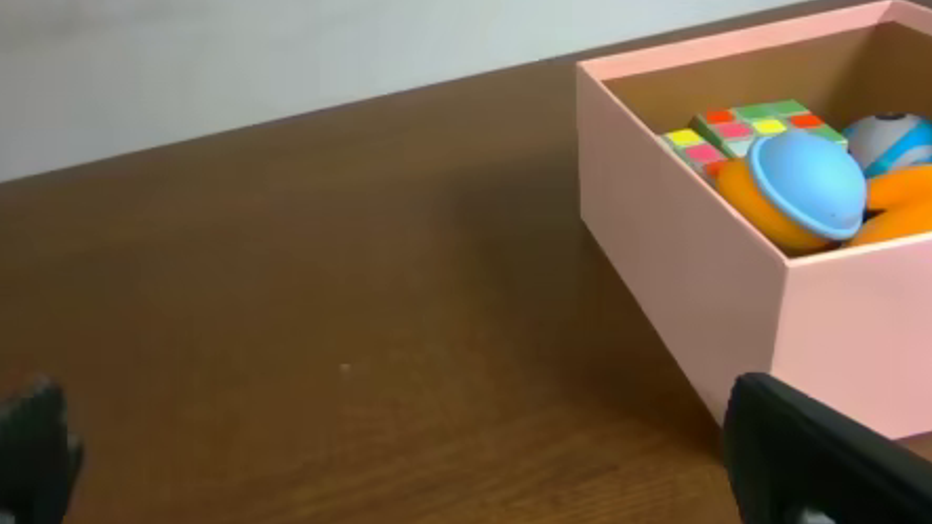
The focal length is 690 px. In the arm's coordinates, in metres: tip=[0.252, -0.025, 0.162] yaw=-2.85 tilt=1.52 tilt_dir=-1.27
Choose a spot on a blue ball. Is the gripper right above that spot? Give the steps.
Blue ball: at (897, 139)
Spot straight below the gripper: below the picture
Gap right in the picture ≈ 0.232 m
Gap up in the picture ≈ 0.237 m
Picture right, in the arm's axes = (cos(yaw), sin(yaw)) = (cos(-2.85), sin(-2.85)) = (-0.958, -0.287)
Picture up, in the arm's axes = (-sin(yaw), cos(yaw)) = (0.287, -0.958)
Move = gap right × picture right + gap up × picture up = 0.232 × (-0.958, -0.287) + 0.237 × (0.287, -0.958) = (-0.154, -0.294) m
New position = tip + move = (0.252, -0.025) + (-0.154, -0.294) = (0.098, -0.319) m
Length of the move = √((-0.154)² + (-0.294)²) = 0.332 m
Lined up (within 0.02 m)? 0.332 ≥ 0.02, so no
